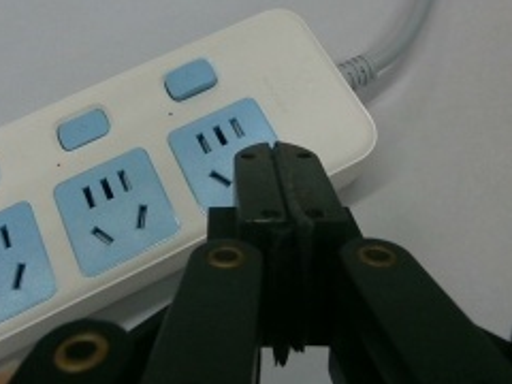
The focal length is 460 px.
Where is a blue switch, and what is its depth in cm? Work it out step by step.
Pixel: (188, 80)
Opposite edges: (167, 91), (211, 69)
Apparent span = sqrt((211 - 167)**2 + (91 - 69)**2) = 49 px
Real span ~ 1.8 cm
Distance from the camera = focal length * real span / apparent span = 460 * 1.8 / 49 = 16.9 cm
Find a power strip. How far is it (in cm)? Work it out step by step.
Pixel: (48, 218)
Opposite edges: (70, 96), (159, 276)
Apparent span = sqrt((159 - 70)**2 + (276 - 96)**2) = 201 px
Real span ~ 7.3 cm
Distance from the camera = focal length * real span / apparent span = 460 * 7.3 / 201 = 16.7 cm
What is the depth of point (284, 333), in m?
0.08
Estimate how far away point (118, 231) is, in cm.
15.0
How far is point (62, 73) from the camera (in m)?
0.21
